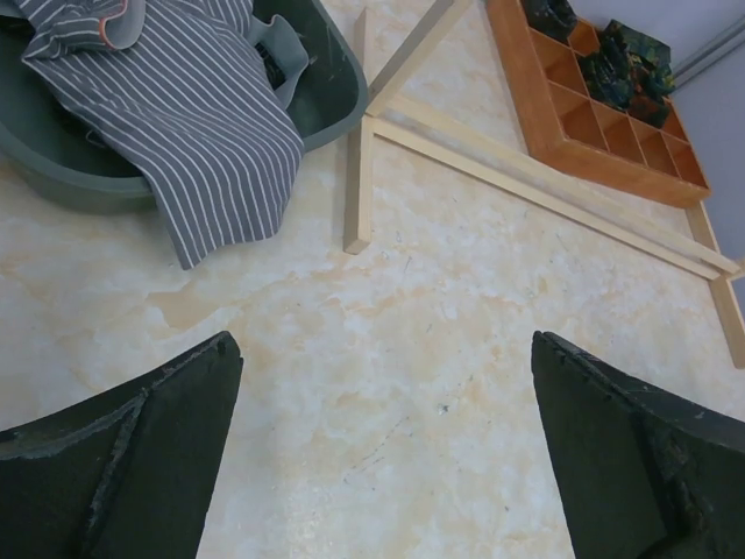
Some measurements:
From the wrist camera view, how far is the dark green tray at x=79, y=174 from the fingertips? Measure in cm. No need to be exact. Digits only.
19

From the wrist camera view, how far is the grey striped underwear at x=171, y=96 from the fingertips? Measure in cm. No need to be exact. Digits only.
25

